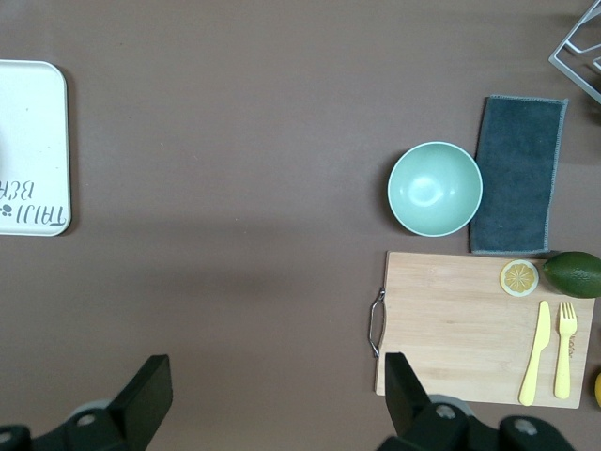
What's the range from the camera to pixel x=561, y=215, in centimeters? A rough figure will do. Digits only.
Answer: 56
Please report the distance between the lens and pixel x=242, y=200. Measure in centimeters. A rough figure will do. Digits only.
Answer: 57
Tell me if pixel x=291, y=304 is nearer to the camera than 96 cm.
Answer: yes
How far off is pixel x=211, y=138 from whoever took this picture, in centimeters? A rough figure will do. Digits only.
Answer: 56
